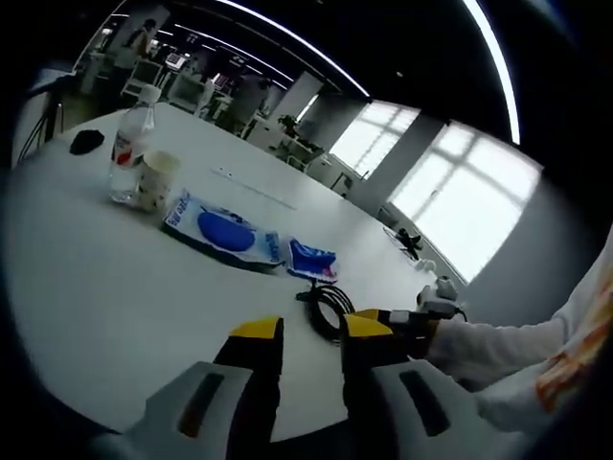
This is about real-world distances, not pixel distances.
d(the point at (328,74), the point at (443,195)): 4424 mm.
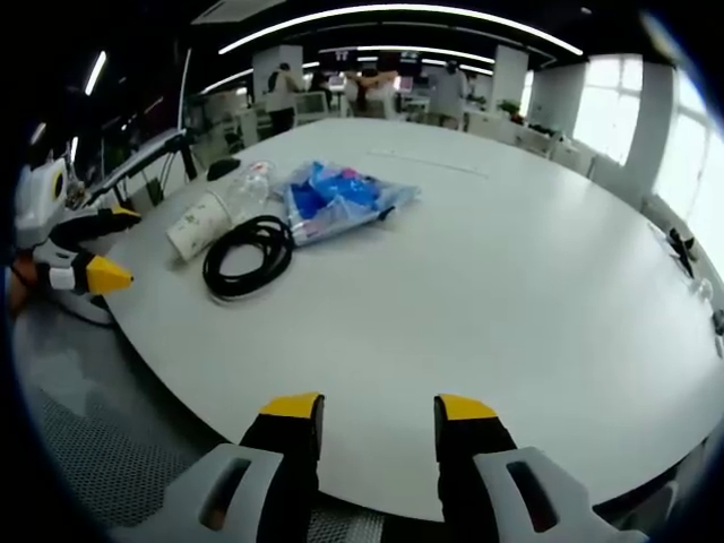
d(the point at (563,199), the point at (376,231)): 517 mm.
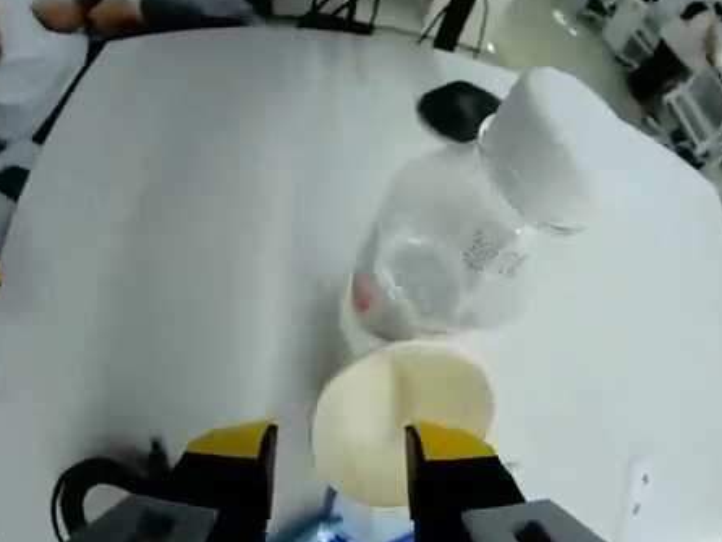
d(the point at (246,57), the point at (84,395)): 321 mm.
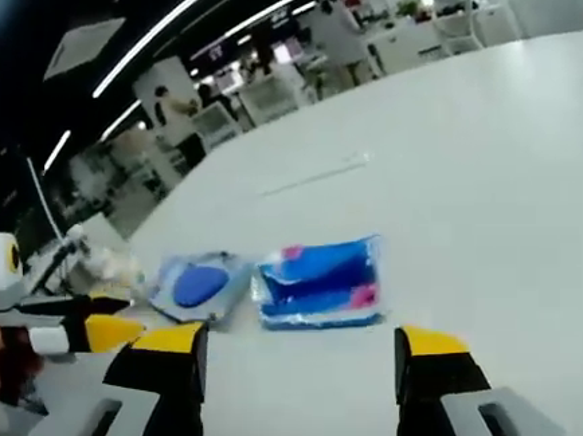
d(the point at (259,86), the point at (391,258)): 2585 mm.
